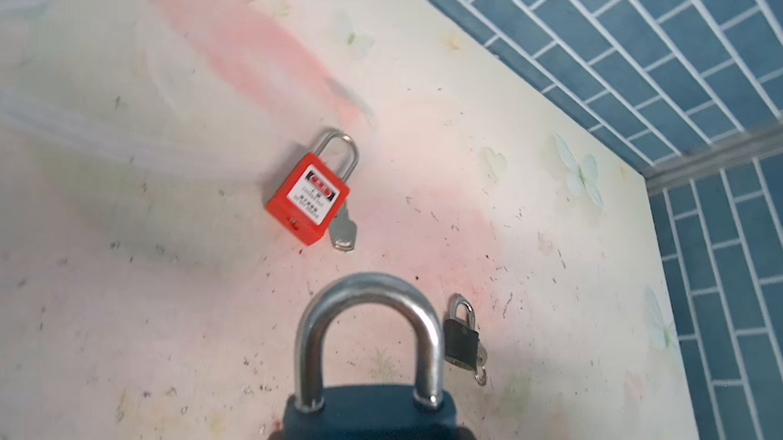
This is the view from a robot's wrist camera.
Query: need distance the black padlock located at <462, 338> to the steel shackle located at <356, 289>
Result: 0.250 m.
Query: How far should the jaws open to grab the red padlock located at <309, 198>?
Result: 0.039 m.
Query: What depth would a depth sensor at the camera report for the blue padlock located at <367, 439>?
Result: 0.081 m.
